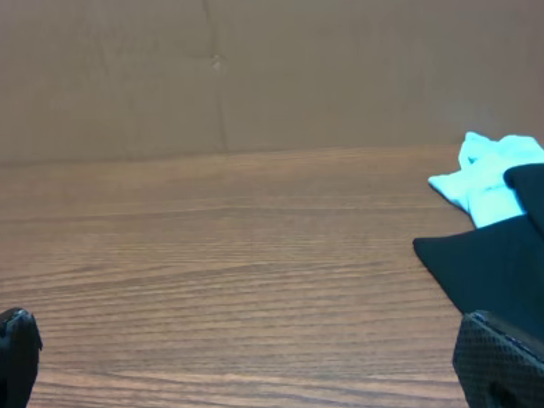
Prompt: left or right of the jaws: the cloth at column 474, row 187
Response: right

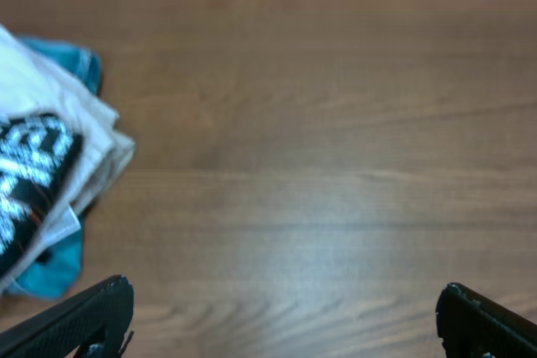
Prompt: left or right of the jaws: the cloth at column 20, row 85
Response: left

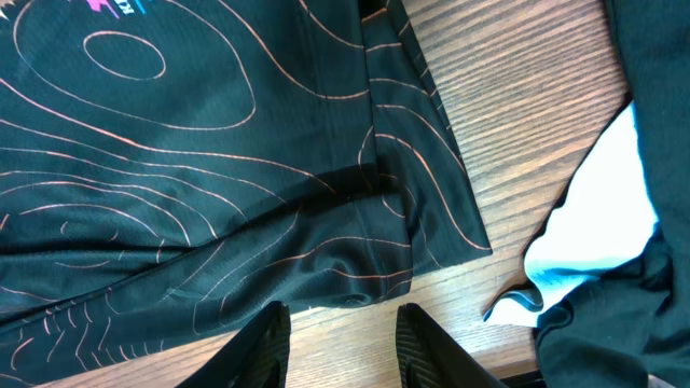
Prompt: left or right of the jaws: the cloth at column 602, row 224
Response: right

